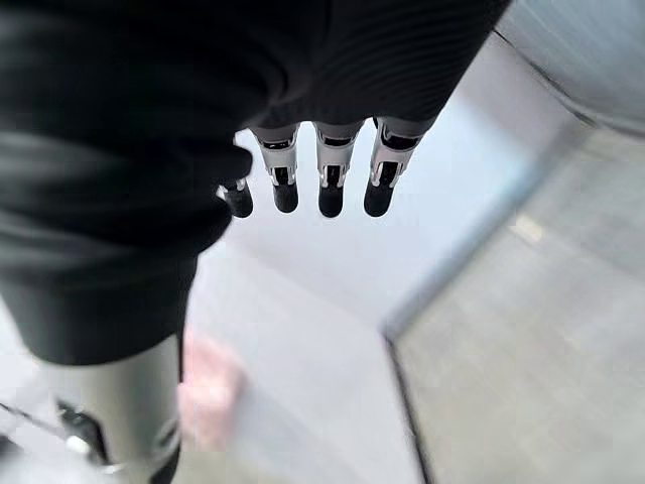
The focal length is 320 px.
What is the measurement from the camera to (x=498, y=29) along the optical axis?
89.1 centimetres

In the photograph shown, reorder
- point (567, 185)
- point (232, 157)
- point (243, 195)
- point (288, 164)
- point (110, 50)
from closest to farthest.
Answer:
1. point (110, 50)
2. point (232, 157)
3. point (288, 164)
4. point (243, 195)
5. point (567, 185)

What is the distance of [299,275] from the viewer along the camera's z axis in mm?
1328

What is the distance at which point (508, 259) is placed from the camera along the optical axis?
1131mm

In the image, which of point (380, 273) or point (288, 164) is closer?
point (288, 164)

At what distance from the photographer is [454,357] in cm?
114.9

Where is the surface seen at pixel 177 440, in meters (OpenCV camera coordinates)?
(-0.050, 0.070, 0.123)

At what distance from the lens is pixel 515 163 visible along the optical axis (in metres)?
1.007

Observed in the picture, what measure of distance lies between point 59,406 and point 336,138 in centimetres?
13.3

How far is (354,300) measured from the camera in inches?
52.50

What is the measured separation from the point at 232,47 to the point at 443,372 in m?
1.297

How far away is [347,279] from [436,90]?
4.029 ft

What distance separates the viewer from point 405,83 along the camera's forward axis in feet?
0.253

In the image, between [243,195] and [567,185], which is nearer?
[243,195]

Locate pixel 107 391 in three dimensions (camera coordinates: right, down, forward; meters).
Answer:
(-0.046, 0.031, 0.074)

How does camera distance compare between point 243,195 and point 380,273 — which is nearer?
point 243,195

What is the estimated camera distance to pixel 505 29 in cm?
87.9

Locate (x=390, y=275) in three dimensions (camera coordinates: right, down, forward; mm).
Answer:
(332, 70, 1253)

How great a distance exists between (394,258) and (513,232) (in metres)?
0.403

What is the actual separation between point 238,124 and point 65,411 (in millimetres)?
81

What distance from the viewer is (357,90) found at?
0.256 feet

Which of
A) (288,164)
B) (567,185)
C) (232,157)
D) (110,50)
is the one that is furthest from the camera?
(567,185)

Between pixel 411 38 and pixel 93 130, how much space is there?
61 mm
